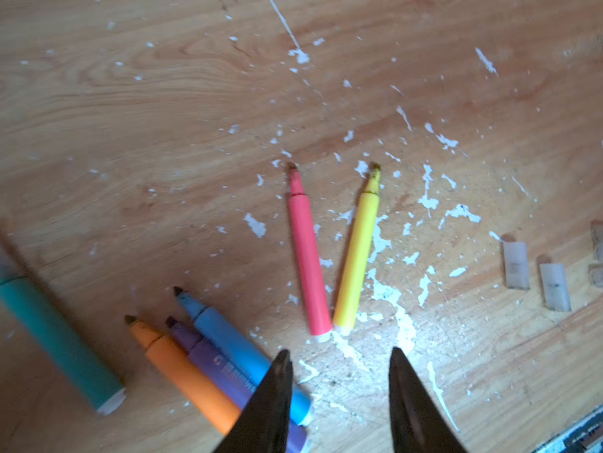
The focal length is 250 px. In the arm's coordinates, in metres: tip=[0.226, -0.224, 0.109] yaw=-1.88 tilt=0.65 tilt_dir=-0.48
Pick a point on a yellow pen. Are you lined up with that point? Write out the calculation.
Yellow pen: pixel (360, 241)
Where the gripper would land if it went straight down: (317, 319)
Error right in the picture ≈ 0.032 m
Error up in the picture ≈ 0.051 m
Picture right, in the arm's axes = (cos(yaw), sin(yaw)) = (cos(-1.88), sin(-1.88)) = (-0.304, -0.953)
Picture up, in the arm's axes = (-sin(yaw), cos(yaw)) = (0.953, -0.304)
Move = error right * picture right + error up * picture up = 0.032 * (-0.304, -0.953) + 0.051 * (0.953, -0.304) = (0.039, -0.046) m
New position = tip + move = (0.226, -0.224) + (0.039, -0.046) = (0.265, -0.270) m
Distance to move = sqrt(0.039^2 + (-0.046)^2) = 0.060 m
Lined up (within 0.02 m)? 0.060 >= 0.02, so no
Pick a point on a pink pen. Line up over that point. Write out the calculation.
Pink pen: pixel (303, 225)
Where the gripper would land if it went straight down: (317, 319)
Error right in the picture ≈ -0.010 m
Error up in the picture ≈ 0.062 m
Picture right, in the arm's axes = (cos(yaw), sin(yaw)) = (cos(-1.88), sin(-1.88)) = (-0.304, -0.953)
Picture up, in the arm's axes = (-sin(yaw), cos(yaw)) = (0.953, -0.304)
Move = error right * picture right + error up * picture up = -0.010 * (-0.304, -0.953) + 0.062 * (0.953, -0.304) = (0.062, -0.009) m
New position = tip + move = (0.226, -0.224) + (0.062, -0.009) = (0.288, -0.233) m
Distance to move = sqrt(0.062^2 + (-0.009)^2) = 0.063 m
Lined up already (within 0.02 m)? 0.063 >= 0.02, so no
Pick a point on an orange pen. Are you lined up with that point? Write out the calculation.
Orange pen: pixel (164, 354)
Where the gripper would land if it went straight down: (317, 319)
Error right in the picture ≈ -0.098 m
Error up in the picture ≈ -0.018 m
Picture right, in the arm's axes = (cos(yaw), sin(yaw)) = (cos(-1.88), sin(-1.88)) = (-0.304, -0.953)
Picture up, in the arm's axes = (-sin(yaw), cos(yaw)) = (0.953, -0.304)
Move = error right * picture right + error up * picture up = -0.098 * (-0.304, -0.953) + (-0.018) * (0.953, -0.304) = (0.013, 0.099) m
New position = tip + move = (0.226, -0.224) + (0.013, 0.099) = (0.239, -0.125) m
Distance to move = sqrt(0.013^2 + 0.099^2) = 0.100 m
Lined up (within 0.02 m)? 0.100 >= 0.02, so no
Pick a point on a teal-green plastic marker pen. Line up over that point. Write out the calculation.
Teal-green plastic marker pen: pixel (104, 390)
Where the gripper would land if it went straight down: (317, 319)
Error right in the picture ≈ -0.132 m
Error up in the picture ≈ -0.036 m
Picture right, in the arm's axes = (cos(yaw), sin(yaw)) = (cos(-1.88), sin(-1.88)) = (-0.304, -0.953)
Picture up, in the arm's axes = (-sin(yaw), cos(yaw)) = (0.953, -0.304)
Move = error right * picture right + error up * picture up = -0.132 * (-0.304, -0.953) + (-0.036) * (0.953, -0.304) = (0.006, 0.137) m
New position = tip + move = (0.226, -0.224) + (0.006, 0.137) = (0.232, -0.087) m
Distance to move = sqrt(0.006^2 + 0.137^2) = 0.137 m
Lined up already (within 0.02 m)? 0.137 >= 0.02, so no
